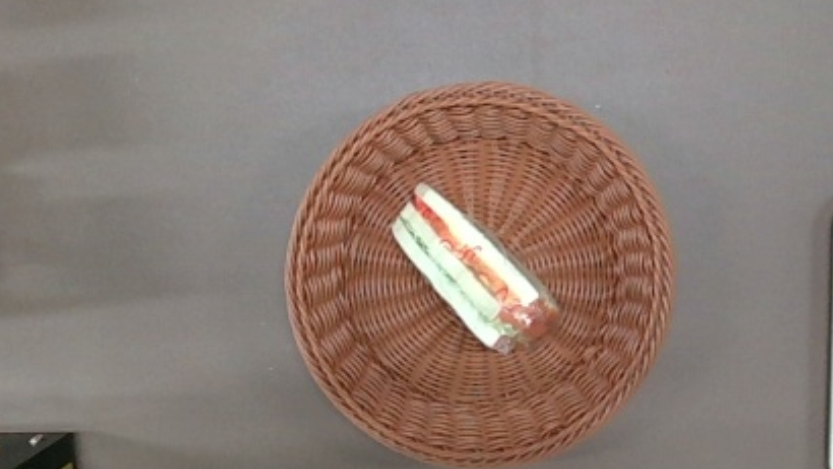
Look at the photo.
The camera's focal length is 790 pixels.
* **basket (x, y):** (346, 342)
